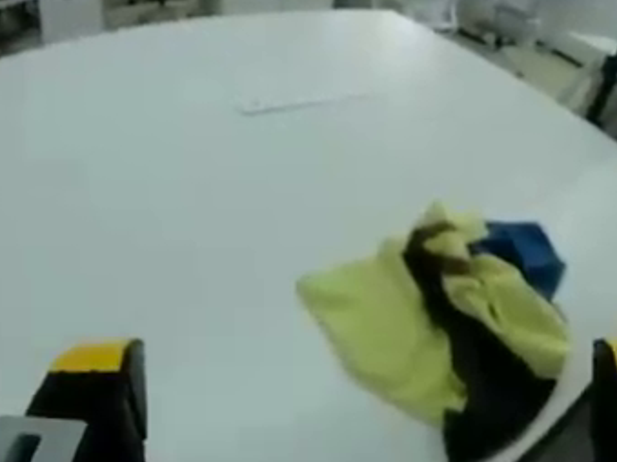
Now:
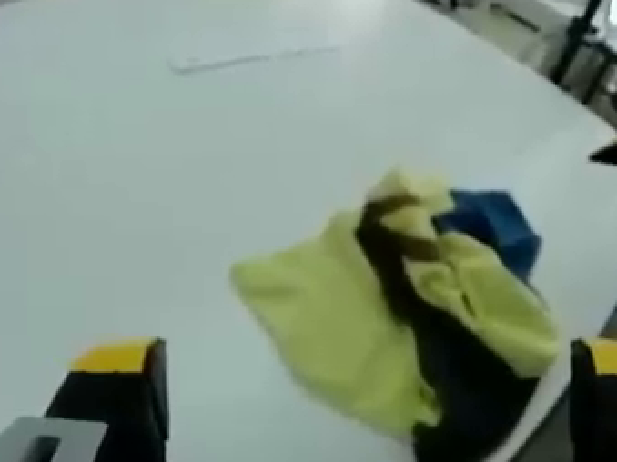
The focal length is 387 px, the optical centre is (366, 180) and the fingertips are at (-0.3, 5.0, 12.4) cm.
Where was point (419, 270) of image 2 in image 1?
[453, 283]
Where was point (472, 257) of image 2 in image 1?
[499, 274]
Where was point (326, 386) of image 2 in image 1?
[373, 379]
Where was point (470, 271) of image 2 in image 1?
[497, 286]
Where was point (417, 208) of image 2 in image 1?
[454, 234]
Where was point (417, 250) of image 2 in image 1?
[453, 268]
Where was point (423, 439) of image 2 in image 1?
[452, 424]
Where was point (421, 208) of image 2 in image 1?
[457, 233]
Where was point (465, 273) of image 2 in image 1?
[492, 287]
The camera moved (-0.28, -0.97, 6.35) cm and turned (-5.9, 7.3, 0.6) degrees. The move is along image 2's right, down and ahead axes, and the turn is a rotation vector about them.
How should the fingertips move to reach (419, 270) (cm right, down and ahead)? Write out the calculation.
Same point in image 1: (453, 283)
Lens distortion: too large to triangulate
Depth by eye ≈ 27.2 cm
Right of the camera ≈ 3.8 cm
Down from the camera ≈ 6.5 cm
Offset = (right, down, depth) - fingertips = (3.8, 6.5, 27.2) - (-0.3, 5.0, 12.4) = (4.1, 1.5, 14.8) cm
Would closing now pinch that exact spot? no
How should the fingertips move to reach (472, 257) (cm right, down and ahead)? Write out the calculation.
Same point in image 1: (499, 274)
Lens distortion: too large to triangulate
Depth by eye ≈ 28.1 cm
Right of the camera ≈ 8.0 cm
Down from the camera ≈ 5.8 cm
Offset = (right, down, depth) - fingertips = (8.0, 5.8, 28.1) - (-0.3, 5.0, 12.4) = (8.3, 0.8, 15.7) cm
Would closing now pinch that exact spot? no
